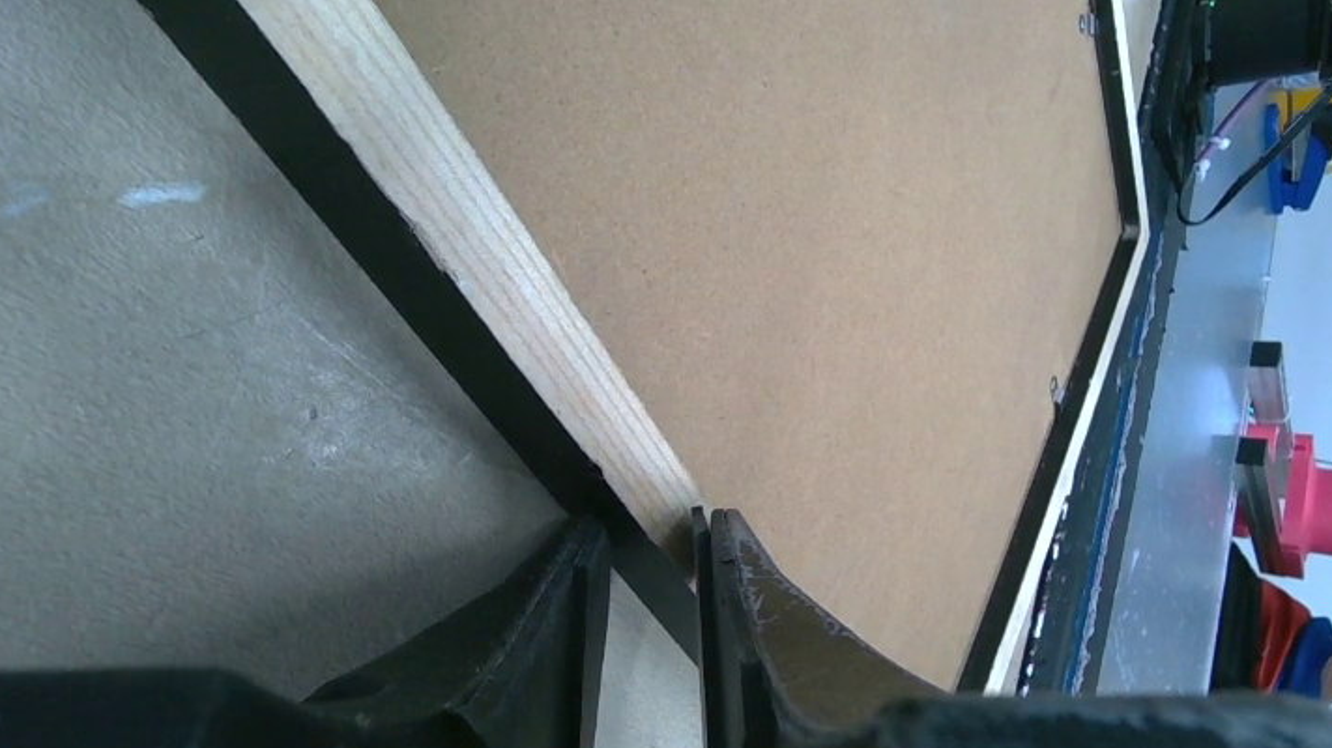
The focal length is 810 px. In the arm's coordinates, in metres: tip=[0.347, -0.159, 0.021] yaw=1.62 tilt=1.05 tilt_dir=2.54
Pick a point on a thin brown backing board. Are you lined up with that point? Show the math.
Thin brown backing board: pixel (781, 124)
Spot straight below the gripper: (654, 530)
Gap right in the image: about 0.044 m
Gap up in the image: about 0.084 m
Image right, in the arm's axes = (cos(yaw), sin(yaw)) = (cos(1.62), sin(1.62)) = (-0.049, 0.999)
Image up, in the arm's axes = (-sin(yaw), cos(yaw)) = (-0.999, -0.049)
Move = gap right * image right + gap up * image up = 0.044 * (-0.049, 0.999) + 0.084 * (-0.999, -0.049) = (-0.086, 0.040) m
Goal = tip + move = (0.347, -0.159) + (-0.086, 0.040) = (0.261, -0.119) m
Length of the move = sqrt((-0.086)^2 + 0.040^2) = 0.095 m
Lined up (within 0.02 m)? 0.095 >= 0.02, so no
